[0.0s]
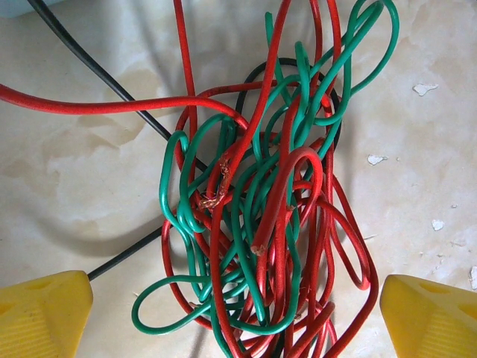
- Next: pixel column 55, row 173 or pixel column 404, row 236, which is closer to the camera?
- Looking at pixel column 55, row 173 and pixel column 404, row 236, the camera sits closer to pixel column 55, row 173.
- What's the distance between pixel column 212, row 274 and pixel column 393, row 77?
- The distance of pixel column 212, row 274 from pixel column 393, row 77 is about 14.5cm.
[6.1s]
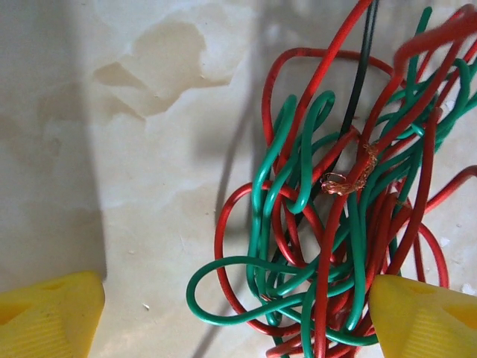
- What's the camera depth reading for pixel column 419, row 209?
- Pixel column 419, row 209 appears at a camera distance of 10.3cm.
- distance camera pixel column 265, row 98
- The camera is separated from pixel column 265, row 98 by 11.4cm.
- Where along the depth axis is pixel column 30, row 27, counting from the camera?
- The scene depth at pixel column 30, row 27 is 8.5cm.
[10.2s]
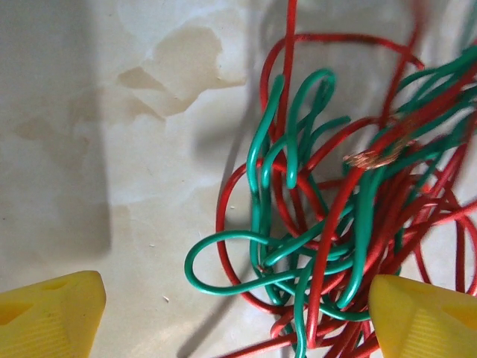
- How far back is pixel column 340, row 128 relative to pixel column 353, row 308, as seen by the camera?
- The offset in depth of pixel column 340, row 128 relative to pixel column 353, row 308 is 2.5cm.
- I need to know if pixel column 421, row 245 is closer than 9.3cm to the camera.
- no
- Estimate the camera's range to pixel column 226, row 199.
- Pixel column 226, row 199 appears at a camera distance of 11.2cm.
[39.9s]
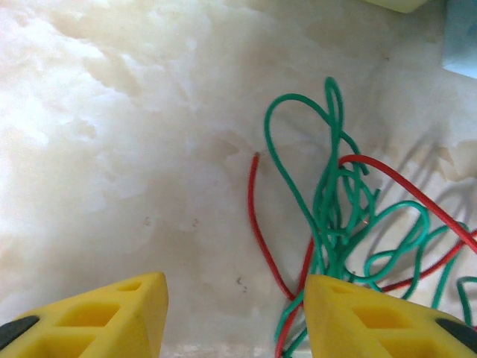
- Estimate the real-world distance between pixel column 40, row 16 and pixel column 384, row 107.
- Pixel column 40, row 16 and pixel column 384, row 107 sit about 18.4cm from each other.
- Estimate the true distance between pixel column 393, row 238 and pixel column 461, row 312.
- The distance separating pixel column 393, row 238 and pixel column 461, row 312 is roughly 6.4cm.
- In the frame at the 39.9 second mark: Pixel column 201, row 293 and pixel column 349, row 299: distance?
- In the real scene, pixel column 201, row 293 and pixel column 349, row 299 are separated by 8.8cm, point to point.
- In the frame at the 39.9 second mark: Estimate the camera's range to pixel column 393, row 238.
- Pixel column 393, row 238 is at a depth of 16.6cm.
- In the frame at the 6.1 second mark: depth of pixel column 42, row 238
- In camera coordinates, pixel column 42, row 238 has a depth of 9.0cm.
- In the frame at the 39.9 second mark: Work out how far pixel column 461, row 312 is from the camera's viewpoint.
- The distance from the camera to pixel column 461, row 312 comes out to 17.2cm.
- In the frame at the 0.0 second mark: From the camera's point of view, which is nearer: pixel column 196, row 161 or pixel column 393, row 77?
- From the camera's viewpoint, the closer of pixel column 196, row 161 and pixel column 393, row 77 is pixel column 196, row 161.
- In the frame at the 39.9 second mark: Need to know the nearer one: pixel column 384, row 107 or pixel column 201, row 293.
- Pixel column 384, row 107 and pixel column 201, row 293 differ in depth, and the closer of them is pixel column 201, row 293.
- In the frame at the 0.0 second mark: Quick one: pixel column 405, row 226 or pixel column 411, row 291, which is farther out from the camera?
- Of pixel column 411, row 291 and pixel column 405, row 226, the camera is farther from pixel column 405, row 226.
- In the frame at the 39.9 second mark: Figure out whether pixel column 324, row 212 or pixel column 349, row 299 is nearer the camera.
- Of the two, pixel column 349, row 299 and pixel column 324, row 212, the one nearest the camera is pixel column 349, row 299.
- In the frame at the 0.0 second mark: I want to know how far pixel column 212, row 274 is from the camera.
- The estimated depth of pixel column 212, row 274 from the camera is 10.5cm.
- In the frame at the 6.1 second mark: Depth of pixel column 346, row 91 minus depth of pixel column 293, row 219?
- Taking pixel column 293, row 219 as the reference, pixel column 346, row 91 is farther away by 2.1cm.
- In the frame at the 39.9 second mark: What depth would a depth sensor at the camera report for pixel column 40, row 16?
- Pixel column 40, row 16 is at a depth of 13.6cm.
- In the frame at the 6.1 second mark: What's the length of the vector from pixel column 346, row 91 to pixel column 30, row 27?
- distance from pixel column 346, row 91 to pixel column 30, row 27 is roughly 12.1cm
